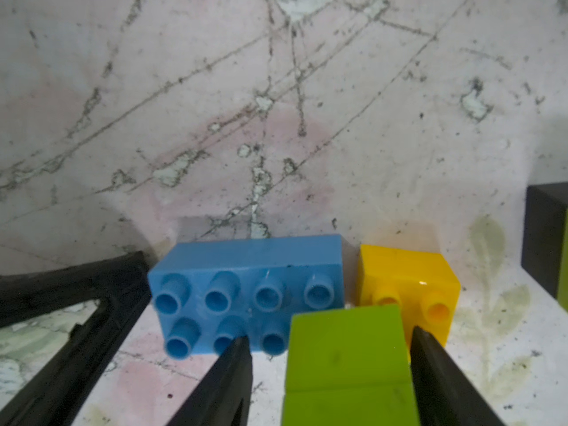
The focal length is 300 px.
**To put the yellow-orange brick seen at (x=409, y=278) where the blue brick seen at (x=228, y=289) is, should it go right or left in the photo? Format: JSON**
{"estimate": "left"}

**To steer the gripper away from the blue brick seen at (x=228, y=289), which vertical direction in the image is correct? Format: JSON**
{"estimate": "down"}

